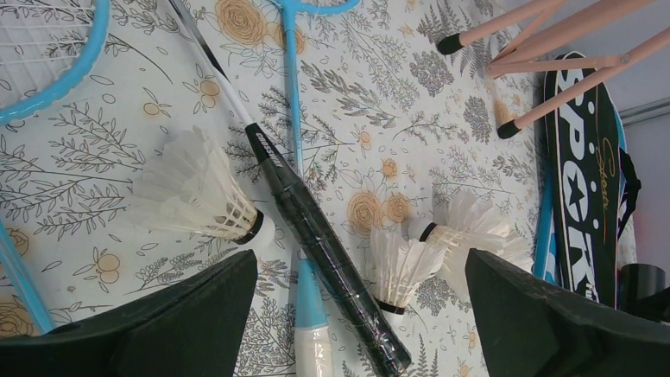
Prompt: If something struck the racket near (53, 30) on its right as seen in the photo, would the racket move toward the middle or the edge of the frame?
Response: the edge

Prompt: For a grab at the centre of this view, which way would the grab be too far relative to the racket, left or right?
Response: right

